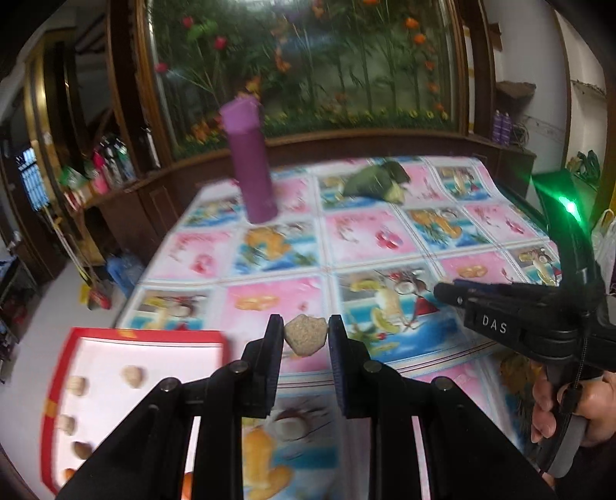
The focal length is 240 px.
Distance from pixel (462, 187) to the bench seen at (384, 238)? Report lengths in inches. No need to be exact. 12 inches.
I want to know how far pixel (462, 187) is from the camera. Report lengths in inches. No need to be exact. 18 inches.
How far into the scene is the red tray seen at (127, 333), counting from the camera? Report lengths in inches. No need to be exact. 8 inches.
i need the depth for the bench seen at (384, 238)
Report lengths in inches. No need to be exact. 14 inches.
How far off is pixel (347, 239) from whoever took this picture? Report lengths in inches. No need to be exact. 14 inches.
